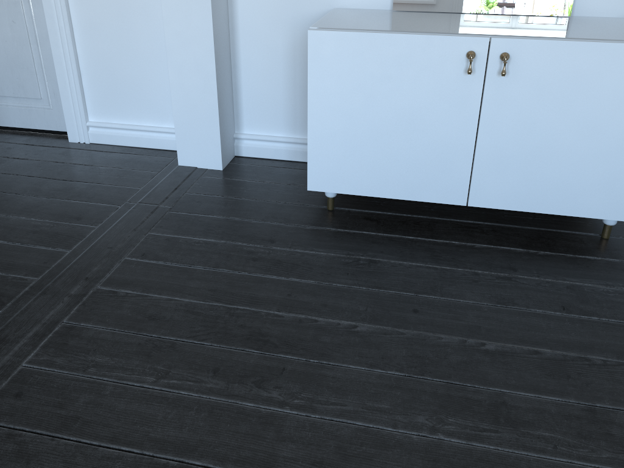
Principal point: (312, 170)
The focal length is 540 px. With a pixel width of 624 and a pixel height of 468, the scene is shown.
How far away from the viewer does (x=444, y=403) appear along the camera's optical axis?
1.30 meters

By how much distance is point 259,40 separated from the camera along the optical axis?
246 centimetres

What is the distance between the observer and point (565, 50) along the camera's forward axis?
169 cm

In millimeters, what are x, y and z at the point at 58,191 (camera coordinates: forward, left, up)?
(2325, 1100, -94)

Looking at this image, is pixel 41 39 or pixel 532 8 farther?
pixel 41 39

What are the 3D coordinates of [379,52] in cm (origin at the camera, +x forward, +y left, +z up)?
(181, -23, 40)

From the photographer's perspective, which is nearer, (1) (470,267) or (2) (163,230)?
(1) (470,267)

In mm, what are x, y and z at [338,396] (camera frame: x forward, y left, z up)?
(1314, -65, -554)

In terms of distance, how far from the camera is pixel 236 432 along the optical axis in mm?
1218

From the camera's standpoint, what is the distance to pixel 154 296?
167 centimetres

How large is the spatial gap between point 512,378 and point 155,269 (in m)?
1.14

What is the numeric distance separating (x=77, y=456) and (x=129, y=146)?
6.10 feet

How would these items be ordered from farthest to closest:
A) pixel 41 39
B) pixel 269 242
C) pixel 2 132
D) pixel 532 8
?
1. pixel 2 132
2. pixel 41 39
3. pixel 532 8
4. pixel 269 242

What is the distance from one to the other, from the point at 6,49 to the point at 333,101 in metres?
1.94

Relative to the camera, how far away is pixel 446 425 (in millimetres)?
1238

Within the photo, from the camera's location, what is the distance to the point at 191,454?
1168 mm

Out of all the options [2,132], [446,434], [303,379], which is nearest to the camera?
[446,434]

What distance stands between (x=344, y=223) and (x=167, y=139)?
1139 mm

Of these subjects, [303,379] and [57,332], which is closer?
[303,379]

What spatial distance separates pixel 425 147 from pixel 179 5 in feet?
3.92

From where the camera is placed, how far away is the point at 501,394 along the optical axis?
1322 mm

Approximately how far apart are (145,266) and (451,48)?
1254 millimetres

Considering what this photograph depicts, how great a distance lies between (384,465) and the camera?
3.76 feet
